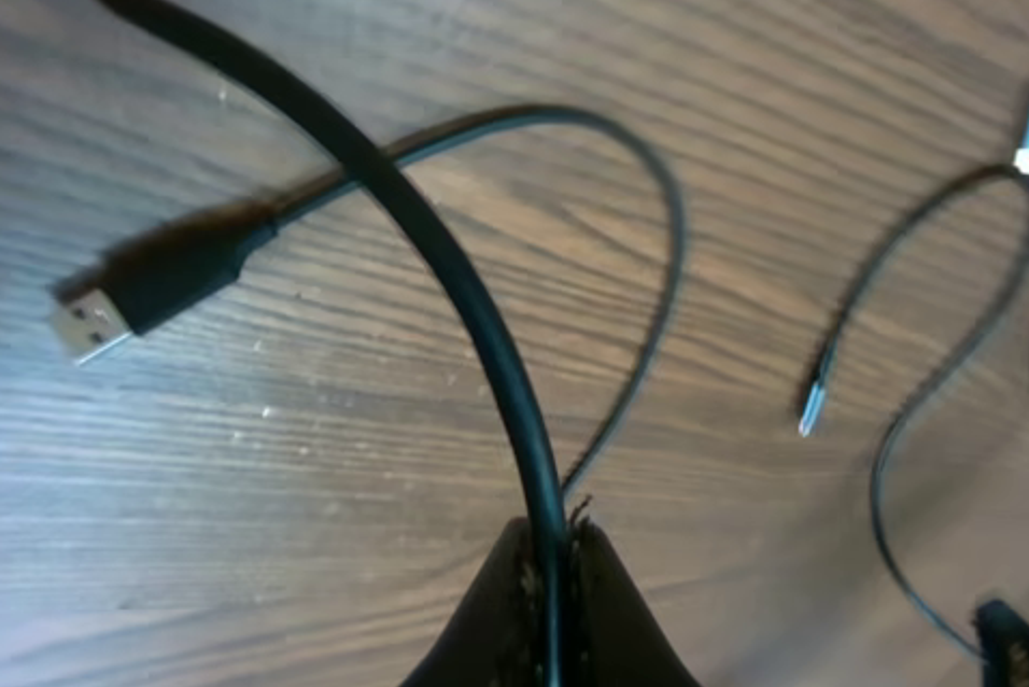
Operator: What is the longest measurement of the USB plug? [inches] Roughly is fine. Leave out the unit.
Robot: 2
